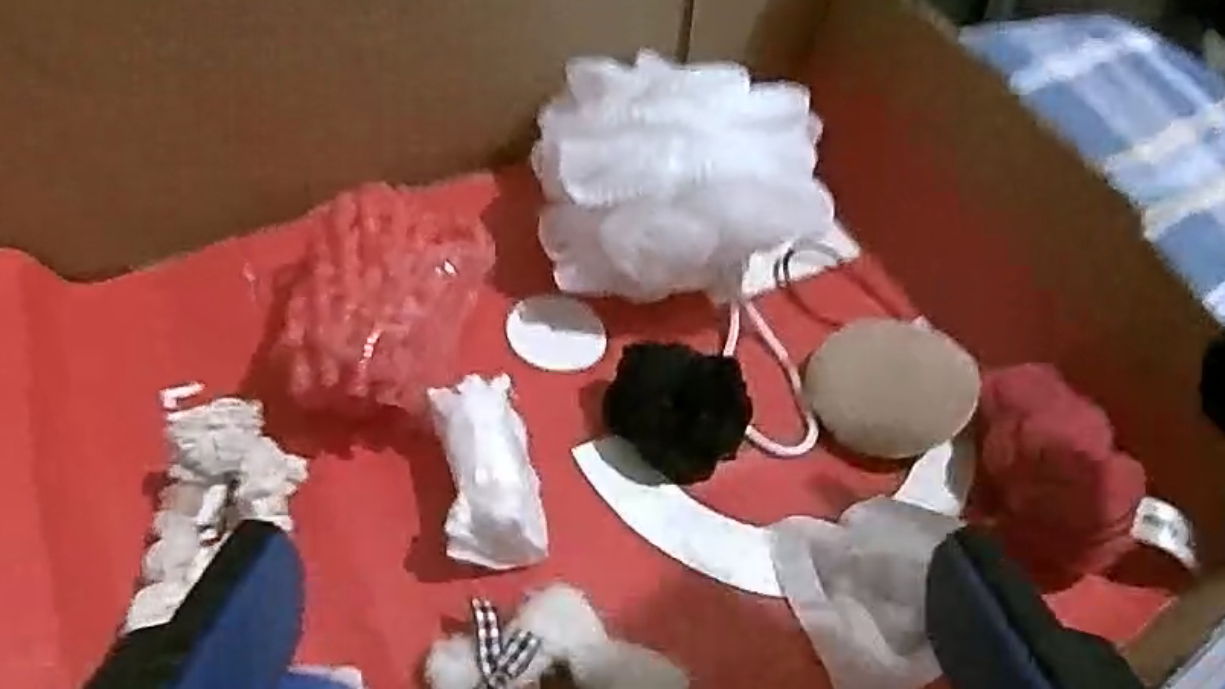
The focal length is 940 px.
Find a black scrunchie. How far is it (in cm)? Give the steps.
Location: (677, 409)
Edge pixels: (602, 395), (747, 430)
Apparent size = sqrt((747 - 602)^2 + (430 - 395)^2) = 149 px
Real size ≈ 4.2 cm
Distance from the camera = focal length * real size / apparent size = 940 * 4.2 / 149 = 26.5 cm
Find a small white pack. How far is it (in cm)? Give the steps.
Location: (488, 473)
Edge pixels: (475, 376), (501, 571)
Apparent size = sqrt((501 - 475)^2 + (571 - 376)^2) = 197 px
Real size ≈ 5.1 cm
Distance from the camera = focal length * real size / apparent size = 940 * 5.1 / 197 = 24.3 cm
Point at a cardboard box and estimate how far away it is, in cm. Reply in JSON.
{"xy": [313, 29], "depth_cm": 26.9}
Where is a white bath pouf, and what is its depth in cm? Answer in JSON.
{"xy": [677, 176], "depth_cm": 27.2}
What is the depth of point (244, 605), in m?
0.095
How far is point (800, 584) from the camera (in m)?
0.246
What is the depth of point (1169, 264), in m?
0.250
